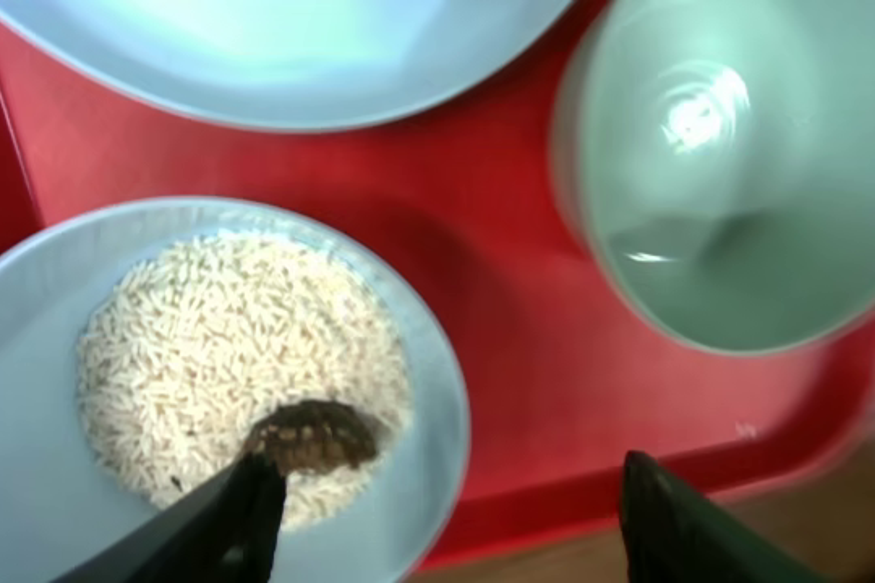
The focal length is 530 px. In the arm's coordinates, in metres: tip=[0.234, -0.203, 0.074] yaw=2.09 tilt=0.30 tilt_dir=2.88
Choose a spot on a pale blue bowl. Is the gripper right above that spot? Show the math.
Pale blue bowl: at (31, 509)
Going straight down, the gripper lands at: (396, 333)
Offset right in the image ≈ -0.097 m
Offset up in the image ≈ -0.031 m
Image right, in the arm's axes = (cos(yaw), sin(yaw)) = (cos(2.09), sin(2.09)) = (-0.496, 0.868)
Image up, in the arm's axes = (-sin(yaw), cos(yaw)) = (-0.868, -0.496)
Move = offset right * image right + offset up * image up = -0.097 * (-0.496, 0.868) + (-0.031) * (-0.868, -0.496) = (0.075, -0.069) m
New position = tip + move = (0.234, -0.203) + (0.075, -0.069) = (0.309, -0.272) m
Distance to move = sqrt(0.075^2 + (-0.069)^2) = 0.102 m
Lined up (within 0.02 m)? 0.102 >= 0.02, so no
